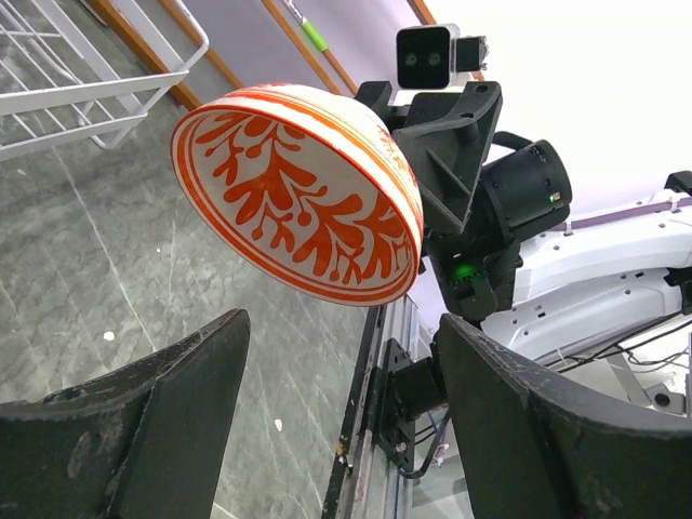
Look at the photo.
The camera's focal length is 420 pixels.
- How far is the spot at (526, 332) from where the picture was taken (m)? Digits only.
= 0.462
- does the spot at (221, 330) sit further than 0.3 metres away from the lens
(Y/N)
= N
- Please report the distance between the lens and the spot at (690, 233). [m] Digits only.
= 0.362
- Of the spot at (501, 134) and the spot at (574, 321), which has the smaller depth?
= spot at (501, 134)
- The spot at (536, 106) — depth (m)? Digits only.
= 0.660
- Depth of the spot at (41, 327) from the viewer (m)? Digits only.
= 0.249
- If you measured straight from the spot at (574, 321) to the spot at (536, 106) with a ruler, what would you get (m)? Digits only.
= 0.380
